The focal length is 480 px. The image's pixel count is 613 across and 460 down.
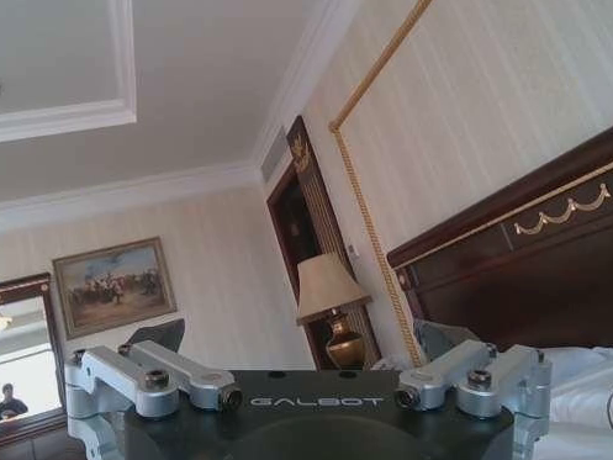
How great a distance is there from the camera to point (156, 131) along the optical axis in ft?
10.59

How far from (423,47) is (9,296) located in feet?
10.44

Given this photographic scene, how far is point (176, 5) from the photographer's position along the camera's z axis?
218.3cm

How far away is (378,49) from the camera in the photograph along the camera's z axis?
87.12 inches

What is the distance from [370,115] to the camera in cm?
239.1

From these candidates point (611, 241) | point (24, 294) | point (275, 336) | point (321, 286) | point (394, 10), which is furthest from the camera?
point (275, 336)

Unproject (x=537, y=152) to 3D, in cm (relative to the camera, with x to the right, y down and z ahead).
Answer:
(72.5, -24.7, 155.8)

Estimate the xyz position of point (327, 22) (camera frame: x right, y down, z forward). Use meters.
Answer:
(0.110, -1.108, 2.555)

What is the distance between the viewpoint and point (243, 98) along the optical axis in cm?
319.1

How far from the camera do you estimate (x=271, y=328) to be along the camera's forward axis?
12.793 feet

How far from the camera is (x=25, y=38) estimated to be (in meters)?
2.21

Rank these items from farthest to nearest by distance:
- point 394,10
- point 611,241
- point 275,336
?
point 275,336 > point 394,10 > point 611,241

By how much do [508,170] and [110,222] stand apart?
3058 mm

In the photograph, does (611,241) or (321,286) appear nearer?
(611,241)

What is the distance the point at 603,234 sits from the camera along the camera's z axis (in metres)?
1.37

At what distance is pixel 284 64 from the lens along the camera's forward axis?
2.97 meters

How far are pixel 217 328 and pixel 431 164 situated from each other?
92.63 inches

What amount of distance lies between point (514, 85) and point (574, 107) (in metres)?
0.22

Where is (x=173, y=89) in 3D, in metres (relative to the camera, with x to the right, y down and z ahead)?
(-0.798, -0.843, 2.825)

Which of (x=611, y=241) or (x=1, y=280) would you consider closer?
(x=611, y=241)

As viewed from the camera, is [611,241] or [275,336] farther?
[275,336]

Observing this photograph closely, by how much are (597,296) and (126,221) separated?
3289 millimetres

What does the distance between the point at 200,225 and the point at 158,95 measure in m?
1.37
